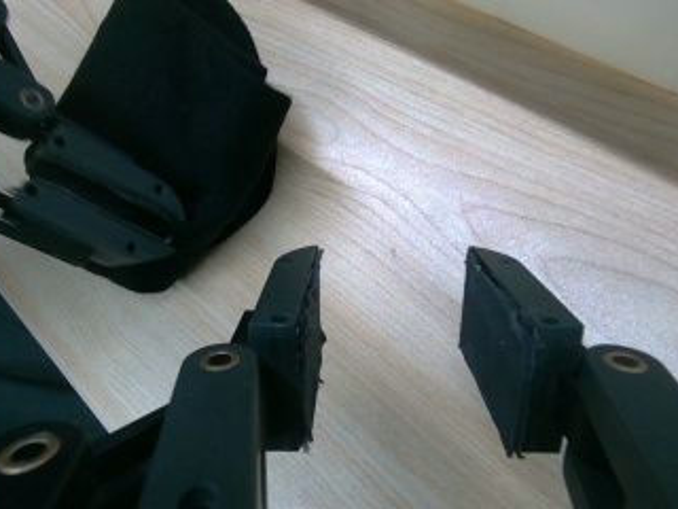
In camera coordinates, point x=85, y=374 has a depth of 0.174 m.
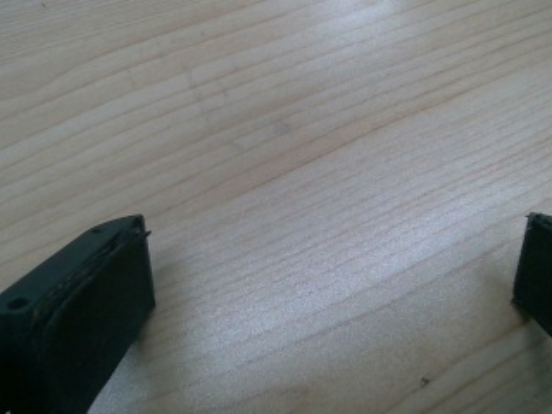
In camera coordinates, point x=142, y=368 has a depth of 0.092 m.
